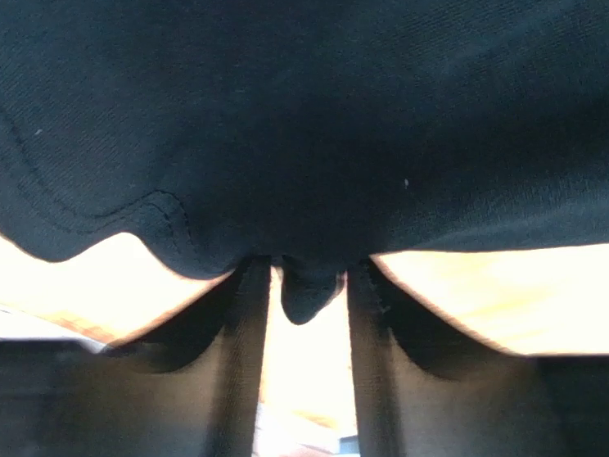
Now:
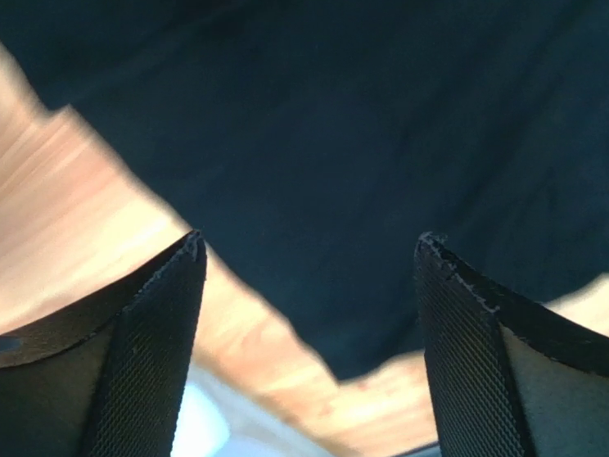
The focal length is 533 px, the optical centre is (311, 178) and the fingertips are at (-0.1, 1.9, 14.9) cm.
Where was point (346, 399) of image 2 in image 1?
[325, 384]
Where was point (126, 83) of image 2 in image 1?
out of view
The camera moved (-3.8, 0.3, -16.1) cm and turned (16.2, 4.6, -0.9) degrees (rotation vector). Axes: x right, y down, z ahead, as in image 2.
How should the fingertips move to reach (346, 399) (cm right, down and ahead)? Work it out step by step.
Match in image 1: (325, 384)
Lens distortion: small
Corrected for the turn = (325, 384) rotated by (-16.2, -4.6, 0.9) degrees = (275, 585)
Parallax in y = 585 - 399 = 186 px
Pixels from centre = 585 - 178 = 407 px
Depth = (focal length * move down - pixels from centre * move ahead) / parallax = (533 * 0.3 - 407 * (-16.1)) / 186 = (159.9 - (-6552.7)) / 186 = 6712.6 / 186 = 36.1 cm
Right of the camera = (x - centre x) * depth / focal length = (346 - 311) * 36.1 / 533 = 2.4 cm
Down from the camera = (y - centre y) * depth / focal length = (399 - 178) * 36.1 / 533 = 15.0 cm
From the fingertips = (right, down, depth) - fingertips = (2.4, 15.0, 36.1) - (-0.1, 1.9, 14.9) = (2.5, 13.1, 21.2) cm
Between the fingers? no
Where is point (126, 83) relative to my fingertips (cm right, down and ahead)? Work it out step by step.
Match in image 1: out of view, so can't triangulate
Depth by eye ~ 23.1 cm
Right of the camera = (x - centre x) * depth / focal length = (126 - 311) * 23.1 / 533 = -8.0 cm
Down from the camera = (y - centre y) * depth / focal length = (83 - 178) * 23.1 / 533 = -4.1 cm
From the fingertips = (right, down, depth) - fingertips = (-8.0, -4.1, 23.1) - (-0.1, 1.9, 14.9) = (-7.9, -6.0, 8.2) cm
Between the fingers? no
